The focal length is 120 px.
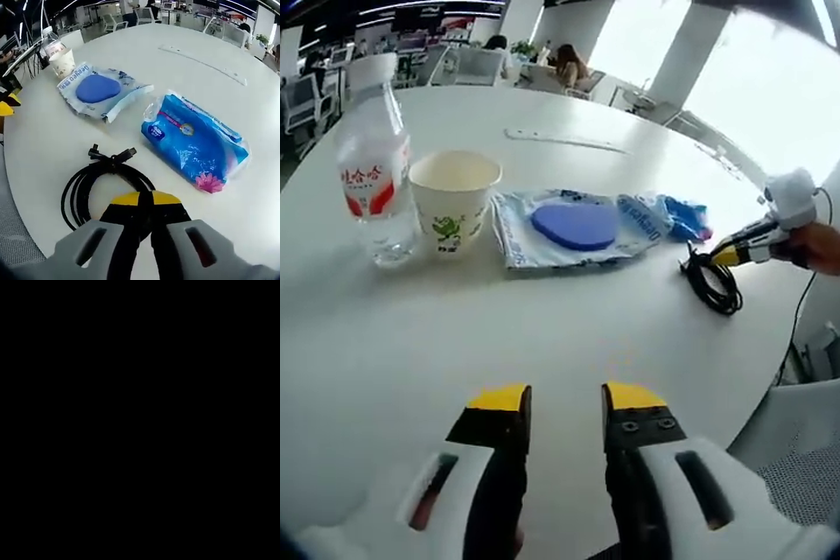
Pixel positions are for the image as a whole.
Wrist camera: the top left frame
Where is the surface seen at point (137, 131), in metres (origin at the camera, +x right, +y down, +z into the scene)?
(-0.003, -0.012, 0.174)

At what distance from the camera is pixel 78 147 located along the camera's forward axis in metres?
0.17

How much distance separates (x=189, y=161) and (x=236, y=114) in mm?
150

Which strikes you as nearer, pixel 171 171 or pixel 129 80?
pixel 171 171

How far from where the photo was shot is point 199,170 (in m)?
0.13

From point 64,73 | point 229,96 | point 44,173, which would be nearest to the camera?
point 44,173

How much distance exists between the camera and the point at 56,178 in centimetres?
14.7

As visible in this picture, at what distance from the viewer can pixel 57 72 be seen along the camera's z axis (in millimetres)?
232

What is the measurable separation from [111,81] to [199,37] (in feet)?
2.01

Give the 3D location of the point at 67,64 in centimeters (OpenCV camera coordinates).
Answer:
(-18.2, -18.6, 22.4)

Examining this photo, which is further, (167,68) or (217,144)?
(167,68)

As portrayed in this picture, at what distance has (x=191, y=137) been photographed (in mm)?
147

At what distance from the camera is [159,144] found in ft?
0.47

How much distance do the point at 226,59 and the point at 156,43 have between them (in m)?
0.27

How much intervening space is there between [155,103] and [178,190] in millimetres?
111

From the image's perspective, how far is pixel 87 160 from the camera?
0.16 m

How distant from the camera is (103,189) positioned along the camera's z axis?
13.9 centimetres
